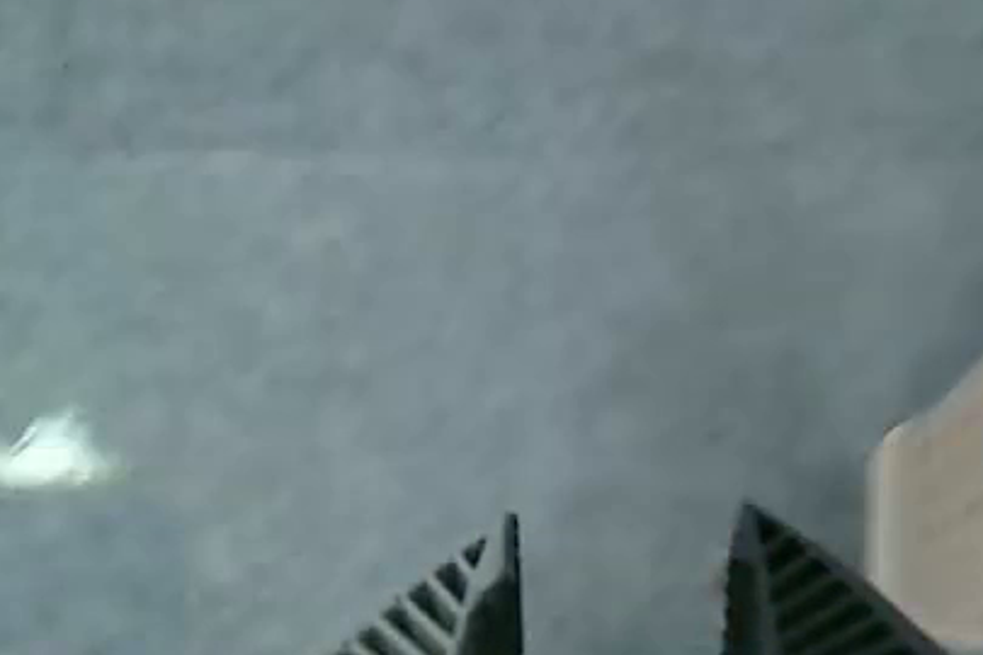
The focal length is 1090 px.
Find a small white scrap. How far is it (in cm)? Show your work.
Pixel: (59, 454)
Endpoints: (31, 424), (37, 489)
Size in pixels = √((37 − 31)² + (489 − 424)²) = 65 px
True size ≈ 2.1 cm
Depth = focal length × true size / size in pixels = 1090 × 2.1 / 65 = 35.2 cm
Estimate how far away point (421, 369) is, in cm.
36.3
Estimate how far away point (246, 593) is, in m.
0.332
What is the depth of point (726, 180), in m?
0.398
